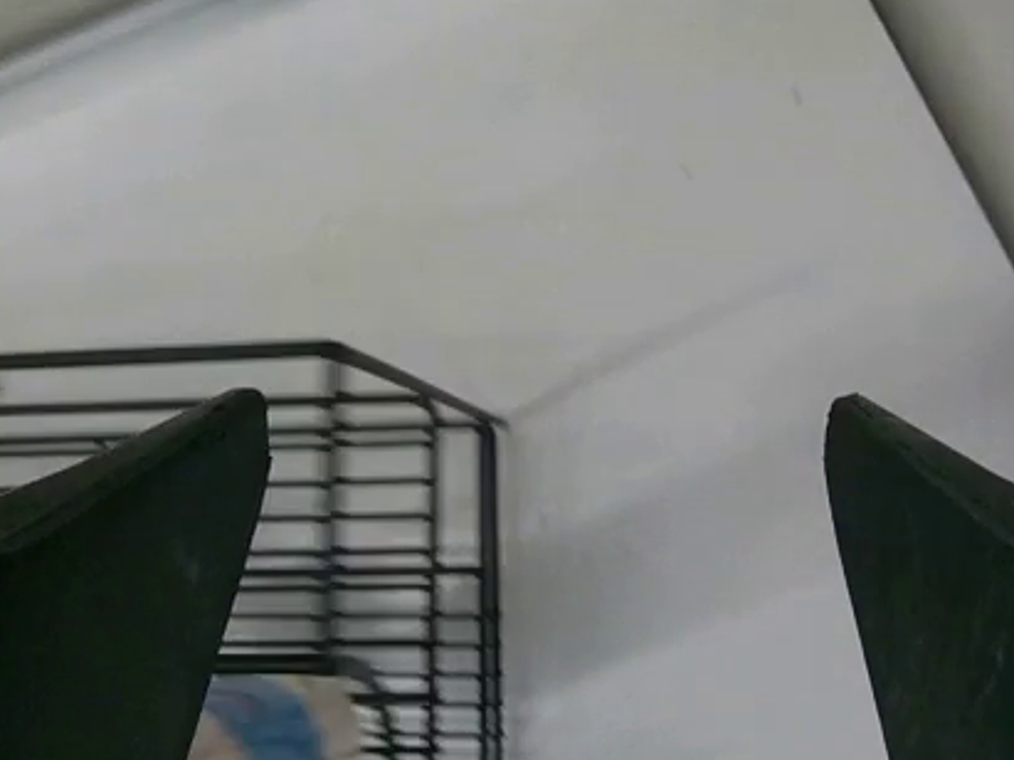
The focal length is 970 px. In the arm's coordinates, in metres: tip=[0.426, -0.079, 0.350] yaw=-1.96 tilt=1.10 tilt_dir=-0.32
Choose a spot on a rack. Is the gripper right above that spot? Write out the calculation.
Rack: at (460, 521)
Spot straight below the gripper: (661, 481)
Error right in the picture ≈ -0.101 m
Error up in the picture ≈ -0.021 m
Picture right, in the arm's axes = (cos(yaw), sin(yaw)) = (cos(-1.96), sin(-1.96)) = (-0.379, -0.925)
Picture up, in the arm's axes = (-sin(yaw), cos(yaw)) = (0.925, -0.379)
Move = error right × picture right + error up × picture up = -0.101 × (-0.379, -0.925) + (-0.021) × (0.925, -0.379) = (0.019, 0.101) m
New position = tip + move = (0.426, -0.079) + (0.019, 0.101) = (0.445, 0.022) m
Distance to move = √(0.019² + 0.101²) = 0.103 m
Lined up (within 0.02 m)? 0.103 ≥ 0.02, so no
